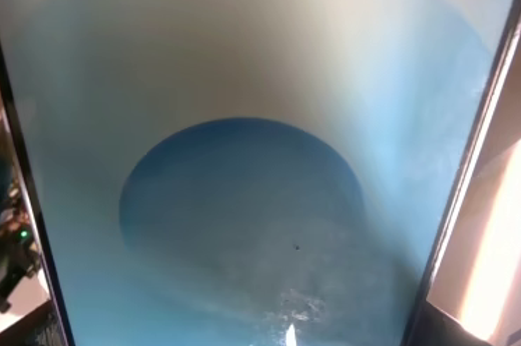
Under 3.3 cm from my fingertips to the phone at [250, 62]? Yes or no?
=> No
